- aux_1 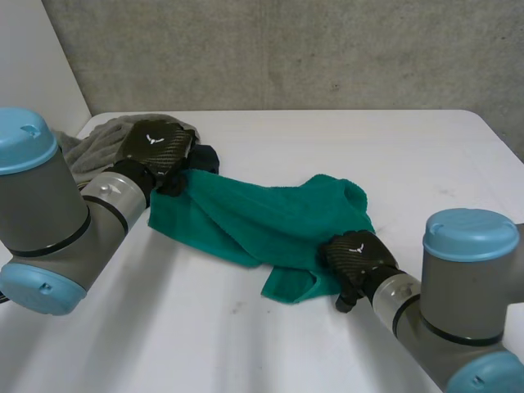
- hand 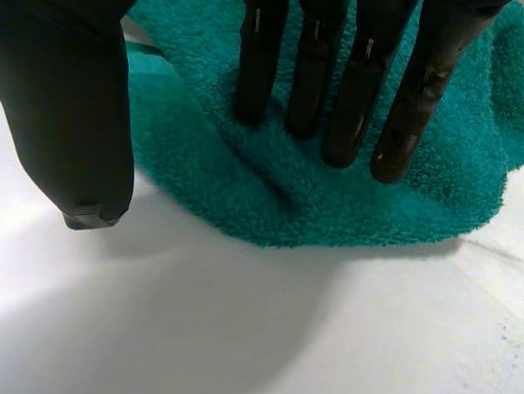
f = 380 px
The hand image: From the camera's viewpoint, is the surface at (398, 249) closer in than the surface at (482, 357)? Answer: No
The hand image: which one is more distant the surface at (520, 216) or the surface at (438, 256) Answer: The surface at (520, 216)
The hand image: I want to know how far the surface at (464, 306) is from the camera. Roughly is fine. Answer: ~164 millimetres
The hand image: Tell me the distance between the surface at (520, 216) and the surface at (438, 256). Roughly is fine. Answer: ~113 millimetres
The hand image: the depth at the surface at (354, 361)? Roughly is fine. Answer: ~124 millimetres
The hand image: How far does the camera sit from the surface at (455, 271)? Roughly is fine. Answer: ~179 millimetres
